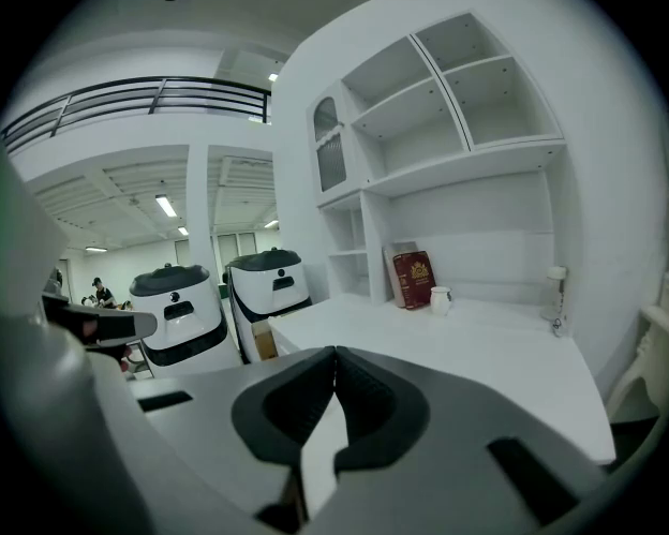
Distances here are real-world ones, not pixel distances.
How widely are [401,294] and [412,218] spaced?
0.379 meters

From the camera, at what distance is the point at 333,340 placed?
0.494 m

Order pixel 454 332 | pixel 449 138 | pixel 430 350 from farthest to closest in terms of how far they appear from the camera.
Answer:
pixel 449 138, pixel 454 332, pixel 430 350

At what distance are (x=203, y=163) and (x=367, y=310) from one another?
2134 mm

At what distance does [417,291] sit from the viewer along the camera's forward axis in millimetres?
621

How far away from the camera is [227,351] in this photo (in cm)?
92.1

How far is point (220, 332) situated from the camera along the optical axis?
0.898m

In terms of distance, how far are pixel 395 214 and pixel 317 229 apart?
2.322 feet

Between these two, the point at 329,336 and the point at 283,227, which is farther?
the point at 283,227

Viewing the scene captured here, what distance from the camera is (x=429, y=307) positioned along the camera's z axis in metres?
0.611

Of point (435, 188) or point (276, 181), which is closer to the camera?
point (435, 188)

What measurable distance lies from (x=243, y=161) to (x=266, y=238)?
349.4cm

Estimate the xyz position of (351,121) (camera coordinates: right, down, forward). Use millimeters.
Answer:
(74, -657, 579)

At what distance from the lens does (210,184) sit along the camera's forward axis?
2.503 meters

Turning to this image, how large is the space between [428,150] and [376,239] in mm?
496

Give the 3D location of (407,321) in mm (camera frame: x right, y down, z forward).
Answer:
(266, 196, 544)

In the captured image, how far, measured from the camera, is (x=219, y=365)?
32.88 inches

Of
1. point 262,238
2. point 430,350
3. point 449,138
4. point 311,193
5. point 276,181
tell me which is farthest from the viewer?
point 262,238

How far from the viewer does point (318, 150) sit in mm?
755

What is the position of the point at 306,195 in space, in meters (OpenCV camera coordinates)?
(-0.256, -0.646, 1.373)

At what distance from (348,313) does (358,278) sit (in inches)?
15.38

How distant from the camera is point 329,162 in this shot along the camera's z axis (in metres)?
0.718

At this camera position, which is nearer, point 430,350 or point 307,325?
point 430,350
